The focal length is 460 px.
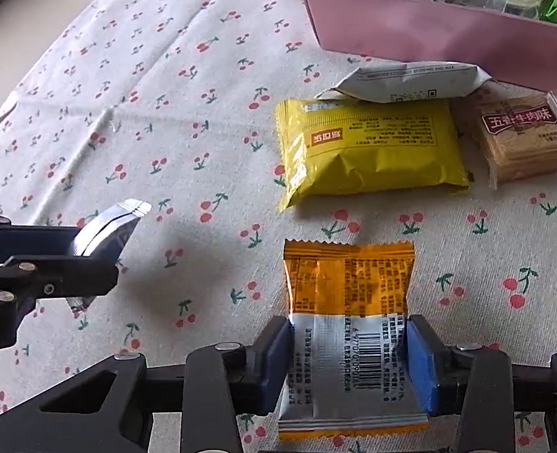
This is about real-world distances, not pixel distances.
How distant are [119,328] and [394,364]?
0.464 feet

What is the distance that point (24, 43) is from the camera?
55.42 inches

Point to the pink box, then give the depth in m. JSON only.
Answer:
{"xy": [502, 43], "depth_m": 0.197}

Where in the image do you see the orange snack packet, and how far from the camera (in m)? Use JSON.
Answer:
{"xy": [348, 284], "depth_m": 0.134}

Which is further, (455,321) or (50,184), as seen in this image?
(50,184)

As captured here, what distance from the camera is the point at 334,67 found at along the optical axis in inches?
10.00

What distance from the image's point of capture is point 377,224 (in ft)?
0.646

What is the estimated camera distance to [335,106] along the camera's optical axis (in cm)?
21.2

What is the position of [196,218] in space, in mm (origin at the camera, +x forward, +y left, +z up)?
(229, 41, 4)

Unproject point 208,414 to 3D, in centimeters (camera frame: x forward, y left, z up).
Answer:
(7.1, 1.2, -3.1)

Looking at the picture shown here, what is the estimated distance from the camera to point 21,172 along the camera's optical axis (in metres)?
0.314

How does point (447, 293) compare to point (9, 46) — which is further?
point (9, 46)

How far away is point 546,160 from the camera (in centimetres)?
17.6

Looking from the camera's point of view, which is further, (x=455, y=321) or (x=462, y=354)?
(x=455, y=321)

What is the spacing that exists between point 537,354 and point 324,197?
0.376 ft

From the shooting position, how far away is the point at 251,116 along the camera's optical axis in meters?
0.255

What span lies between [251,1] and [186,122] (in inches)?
5.18

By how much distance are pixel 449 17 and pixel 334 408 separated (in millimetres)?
188

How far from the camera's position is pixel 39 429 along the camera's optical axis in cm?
6.2
